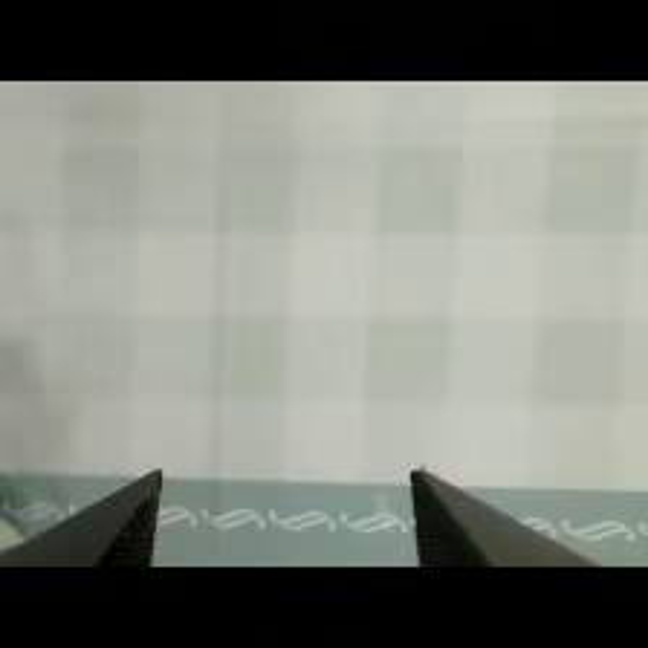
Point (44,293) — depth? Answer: 35.0 centimeters
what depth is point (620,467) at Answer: 31.8 centimeters
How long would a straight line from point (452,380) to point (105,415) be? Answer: 17.9 centimeters
